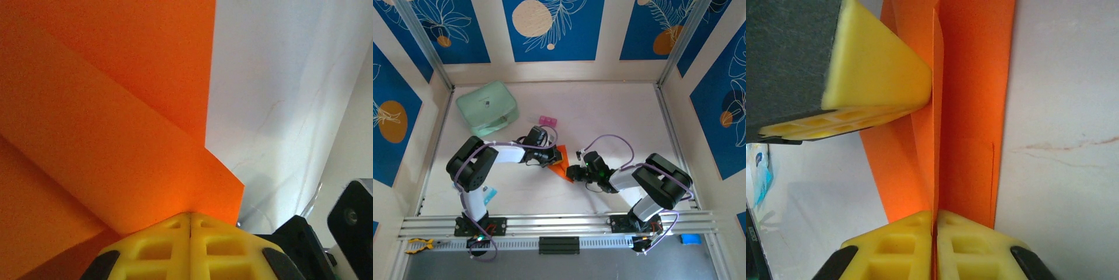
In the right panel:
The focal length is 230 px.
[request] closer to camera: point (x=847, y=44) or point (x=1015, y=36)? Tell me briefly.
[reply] Should be point (x=847, y=44).
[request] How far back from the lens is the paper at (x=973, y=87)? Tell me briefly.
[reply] Depth: 9.3 cm.
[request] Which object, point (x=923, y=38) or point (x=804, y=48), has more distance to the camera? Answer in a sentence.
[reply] That would be point (x=923, y=38).
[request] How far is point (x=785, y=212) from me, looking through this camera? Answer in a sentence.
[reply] I'd estimate 26.0 cm.
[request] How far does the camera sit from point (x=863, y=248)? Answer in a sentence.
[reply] Point (x=863, y=248) sits about 6.3 cm away.
